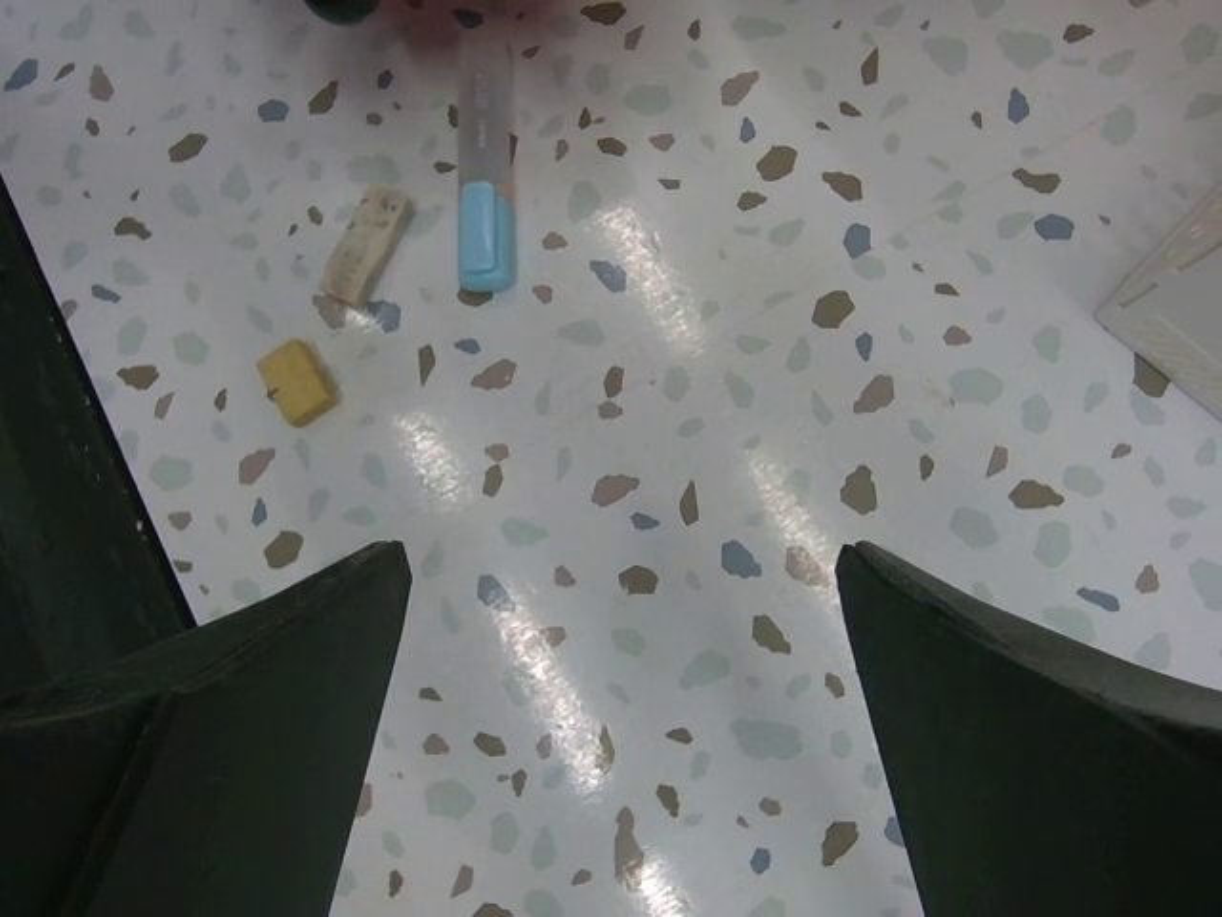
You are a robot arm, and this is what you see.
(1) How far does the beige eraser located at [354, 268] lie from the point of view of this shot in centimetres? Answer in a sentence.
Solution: The beige eraser located at [354, 268] sits about 33.0 cm away.
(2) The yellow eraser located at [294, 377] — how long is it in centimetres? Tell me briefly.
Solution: Approximately 3.5 cm.
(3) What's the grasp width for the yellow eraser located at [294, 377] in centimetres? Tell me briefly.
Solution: roughly 2.5 cm
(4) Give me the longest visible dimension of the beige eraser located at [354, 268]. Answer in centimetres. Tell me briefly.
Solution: Around 5.5 cm long.
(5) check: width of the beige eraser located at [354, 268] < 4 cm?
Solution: Yes.
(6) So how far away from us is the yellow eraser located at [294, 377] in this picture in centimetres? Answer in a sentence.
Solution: Its depth is about 32.5 cm.
